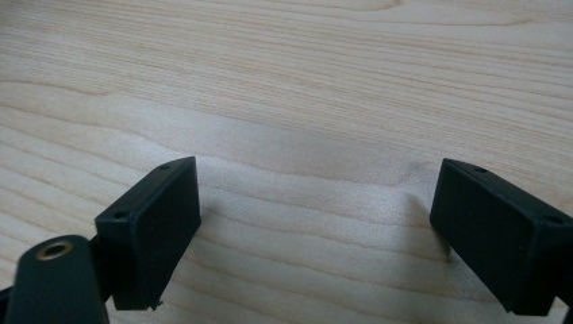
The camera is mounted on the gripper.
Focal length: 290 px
What is the depth value of the surface at (372, 269)? Round it. -> The camera is 12 centimetres from the surface at (372, 269).
Please tell me the depth of the surface at (84, 186) as seen from the camera. Round it. -> 13 centimetres.
I'd like the distance from the camera to the surface at (254, 137). Round it. -> 14 centimetres or so.
Determine the distance from the surface at (84, 186) to the surface at (265, 174). Round it. -> 8 centimetres
